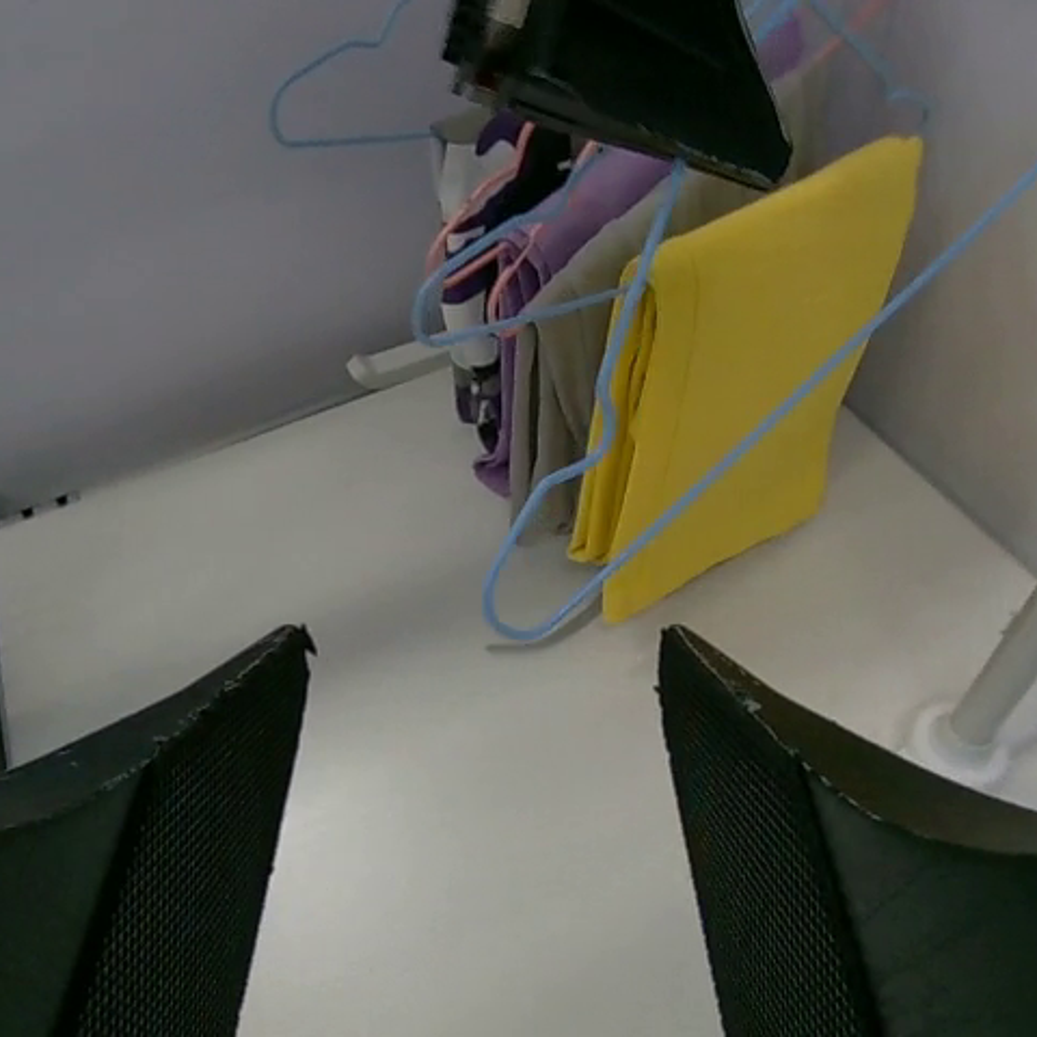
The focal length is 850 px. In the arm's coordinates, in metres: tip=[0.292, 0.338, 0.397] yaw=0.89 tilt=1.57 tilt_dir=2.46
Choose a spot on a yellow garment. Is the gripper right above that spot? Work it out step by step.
Yellow garment: pixel (765, 290)
Spot straight below the gripper: (542, 1034)
Offset right in the picture ≈ 0.138 m
Offset up in the picture ≈ 0.306 m
Picture right, in the arm's axes = (cos(yaw), sin(yaw)) = (cos(0.89), sin(0.89)) = (0.629, 0.777)
Picture up, in the arm's axes = (-sin(yaw), cos(yaw)) = (-0.777, 0.629)
Move = offset right × picture right + offset up × picture up = 0.138 × (0.629, 0.777) + 0.306 × (-0.777, 0.629) = (-0.151, 0.300) m
New position = tip + move = (0.292, 0.338) + (-0.151, 0.300) = (0.141, 0.638) m
Length of the move = √((-0.151)² + 0.300²) = 0.336 m
Lined up (within 0.02 m)? 0.336 ≥ 0.02, so no
